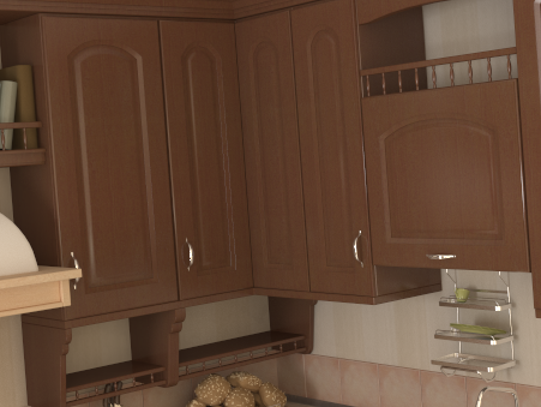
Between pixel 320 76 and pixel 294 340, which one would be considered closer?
pixel 320 76

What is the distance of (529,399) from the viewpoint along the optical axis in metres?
3.16

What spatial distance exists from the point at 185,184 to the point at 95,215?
34 cm

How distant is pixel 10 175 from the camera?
137 inches

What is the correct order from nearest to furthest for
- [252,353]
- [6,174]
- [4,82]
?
[4,82], [6,174], [252,353]

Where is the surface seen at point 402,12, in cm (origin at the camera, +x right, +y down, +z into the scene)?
(42, -60, 332)

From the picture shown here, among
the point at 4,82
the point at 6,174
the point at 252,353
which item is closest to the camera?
the point at 4,82

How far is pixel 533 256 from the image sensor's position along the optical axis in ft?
8.94

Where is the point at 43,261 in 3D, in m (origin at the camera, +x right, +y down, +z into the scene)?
(-0.69, 0.17, 3.35)

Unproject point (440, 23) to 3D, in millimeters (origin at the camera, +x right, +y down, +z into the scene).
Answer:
(538, -569, 3317)

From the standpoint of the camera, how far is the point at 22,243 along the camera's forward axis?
123 inches

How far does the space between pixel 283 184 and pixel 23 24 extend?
957 millimetres

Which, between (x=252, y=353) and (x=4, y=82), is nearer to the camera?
(x=4, y=82)

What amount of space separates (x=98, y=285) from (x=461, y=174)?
1.19 m

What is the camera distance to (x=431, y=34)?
11.0ft

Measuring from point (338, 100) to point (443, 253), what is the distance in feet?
2.03

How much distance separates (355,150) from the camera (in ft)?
10.6

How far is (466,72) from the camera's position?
325cm

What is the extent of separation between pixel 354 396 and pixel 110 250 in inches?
41.1

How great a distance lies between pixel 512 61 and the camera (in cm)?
310

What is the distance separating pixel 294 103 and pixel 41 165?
2.65 feet

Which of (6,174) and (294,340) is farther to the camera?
(294,340)

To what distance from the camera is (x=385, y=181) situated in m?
3.15
